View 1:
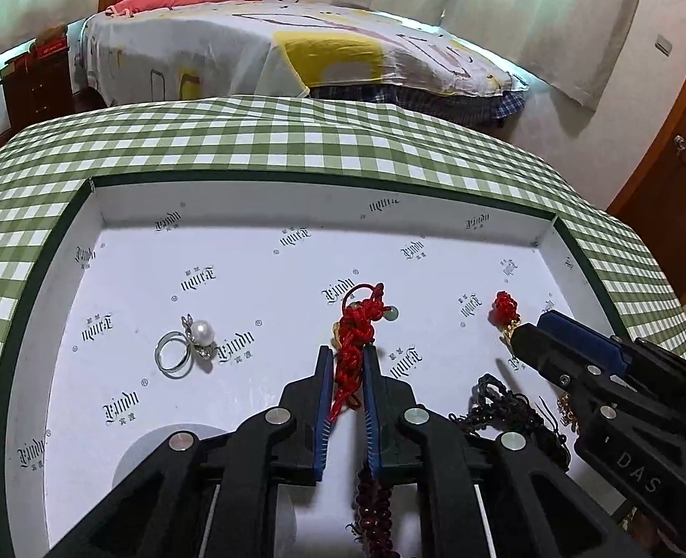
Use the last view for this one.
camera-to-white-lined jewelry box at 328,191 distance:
167 mm
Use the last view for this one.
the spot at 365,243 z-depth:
182 mm
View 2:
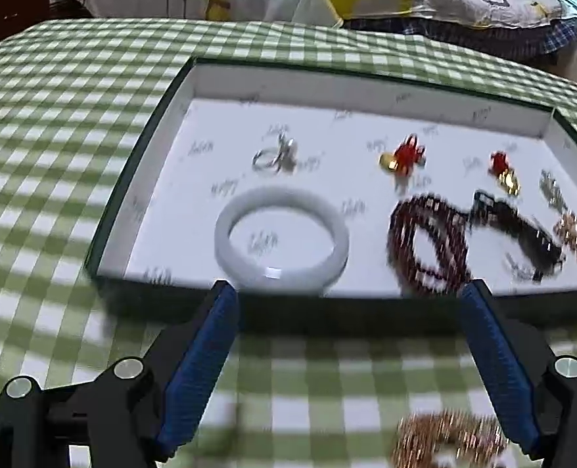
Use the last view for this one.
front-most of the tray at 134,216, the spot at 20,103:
The tray at 134,216
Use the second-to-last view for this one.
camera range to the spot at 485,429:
124 mm
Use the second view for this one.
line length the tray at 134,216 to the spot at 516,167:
279 mm
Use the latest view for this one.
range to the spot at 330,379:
164 mm
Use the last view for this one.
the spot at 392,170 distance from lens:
265 mm
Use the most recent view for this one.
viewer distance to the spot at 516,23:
896 mm
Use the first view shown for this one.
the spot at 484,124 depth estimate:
1076 mm
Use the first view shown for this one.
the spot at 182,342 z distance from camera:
122 mm
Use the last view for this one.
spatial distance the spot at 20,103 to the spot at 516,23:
1172 mm
